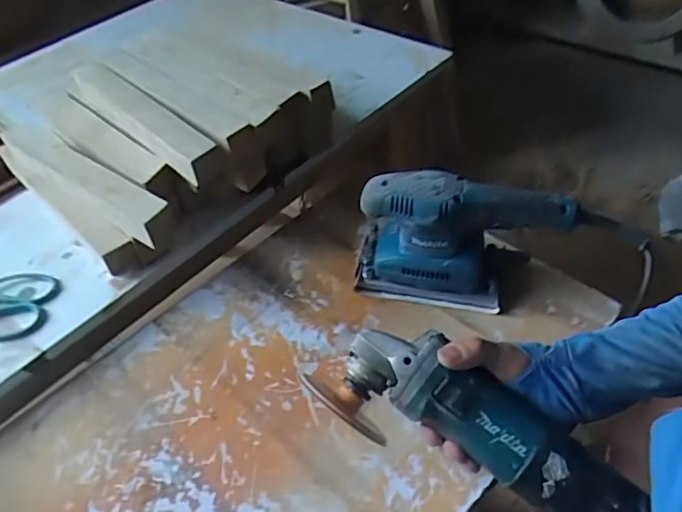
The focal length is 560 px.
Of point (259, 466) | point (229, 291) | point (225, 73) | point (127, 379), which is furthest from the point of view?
point (225, 73)

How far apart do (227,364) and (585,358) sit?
1.312 ft

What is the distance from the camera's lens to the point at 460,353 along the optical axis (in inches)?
17.17

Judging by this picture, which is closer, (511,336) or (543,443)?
(543,443)

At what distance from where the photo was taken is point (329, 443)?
0.594m

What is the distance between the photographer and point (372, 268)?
714 mm

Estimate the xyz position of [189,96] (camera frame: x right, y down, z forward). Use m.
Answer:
(-0.217, -0.228, 0.796)

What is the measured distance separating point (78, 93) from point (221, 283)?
1.339 feet

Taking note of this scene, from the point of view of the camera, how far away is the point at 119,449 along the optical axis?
23.72 inches

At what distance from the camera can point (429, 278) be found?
0.684 meters

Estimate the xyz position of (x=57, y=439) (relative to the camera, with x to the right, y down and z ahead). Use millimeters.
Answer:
(-315, 204, 617)

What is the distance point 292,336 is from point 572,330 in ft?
1.126

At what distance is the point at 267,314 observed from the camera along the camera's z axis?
0.716m

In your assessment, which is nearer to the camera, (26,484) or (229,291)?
(26,484)

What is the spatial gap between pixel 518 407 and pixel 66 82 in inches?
32.99

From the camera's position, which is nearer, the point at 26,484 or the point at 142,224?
the point at 26,484

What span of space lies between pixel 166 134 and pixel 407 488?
506 mm

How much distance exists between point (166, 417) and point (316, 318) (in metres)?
0.209

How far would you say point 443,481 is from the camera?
1.817 ft

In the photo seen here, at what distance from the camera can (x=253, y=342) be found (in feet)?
2.267

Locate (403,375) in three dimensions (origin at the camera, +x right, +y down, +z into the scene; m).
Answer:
(0.051, 0.098, 0.452)

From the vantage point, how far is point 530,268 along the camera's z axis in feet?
2.282

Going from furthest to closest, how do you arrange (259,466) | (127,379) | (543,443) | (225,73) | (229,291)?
(225,73) > (229,291) > (127,379) > (259,466) > (543,443)
